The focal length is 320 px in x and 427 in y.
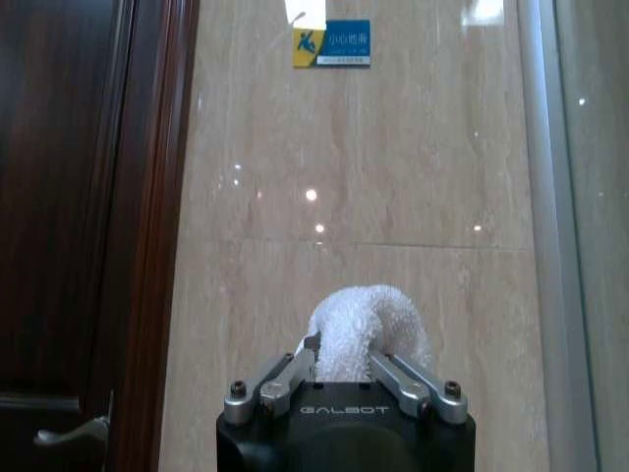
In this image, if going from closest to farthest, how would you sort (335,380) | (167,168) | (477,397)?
(335,380) → (477,397) → (167,168)

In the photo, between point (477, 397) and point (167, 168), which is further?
point (167, 168)

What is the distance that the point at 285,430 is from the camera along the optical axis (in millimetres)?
114

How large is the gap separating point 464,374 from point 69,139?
28.52 inches

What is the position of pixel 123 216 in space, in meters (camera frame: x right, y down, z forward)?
(-0.345, -0.030, 0.558)

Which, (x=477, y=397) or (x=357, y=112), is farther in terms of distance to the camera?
(x=357, y=112)

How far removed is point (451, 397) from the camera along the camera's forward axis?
12.3cm

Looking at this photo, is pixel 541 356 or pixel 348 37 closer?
pixel 541 356

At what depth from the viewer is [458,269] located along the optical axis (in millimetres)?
402

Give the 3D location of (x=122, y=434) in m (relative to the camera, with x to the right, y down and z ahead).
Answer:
(-0.245, 0.181, 0.393)

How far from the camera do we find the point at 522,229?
40.3 cm

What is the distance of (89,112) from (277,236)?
448 millimetres

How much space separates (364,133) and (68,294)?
535 millimetres

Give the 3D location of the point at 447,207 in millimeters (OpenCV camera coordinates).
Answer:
(168, -31, 418)

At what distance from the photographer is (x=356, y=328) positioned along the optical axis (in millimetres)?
164

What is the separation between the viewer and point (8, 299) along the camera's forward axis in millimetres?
552

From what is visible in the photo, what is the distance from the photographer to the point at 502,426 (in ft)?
1.199

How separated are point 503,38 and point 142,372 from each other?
59.6 centimetres

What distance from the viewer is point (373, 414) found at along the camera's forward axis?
120mm

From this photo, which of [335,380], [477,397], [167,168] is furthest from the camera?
[167,168]

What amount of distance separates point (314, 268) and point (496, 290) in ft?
0.748

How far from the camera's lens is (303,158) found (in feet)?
1.480

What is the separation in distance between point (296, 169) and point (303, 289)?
12.7 centimetres
